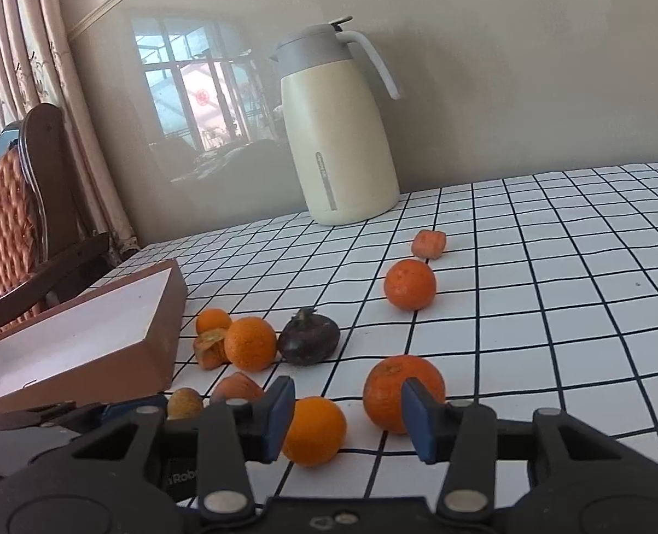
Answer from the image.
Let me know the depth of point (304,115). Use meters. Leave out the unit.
0.499

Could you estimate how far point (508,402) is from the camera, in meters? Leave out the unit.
0.191

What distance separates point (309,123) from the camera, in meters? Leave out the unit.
0.499

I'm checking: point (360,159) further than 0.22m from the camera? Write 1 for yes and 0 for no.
1

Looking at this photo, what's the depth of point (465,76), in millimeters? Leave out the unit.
530

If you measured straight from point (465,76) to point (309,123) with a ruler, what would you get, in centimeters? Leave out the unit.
24.5

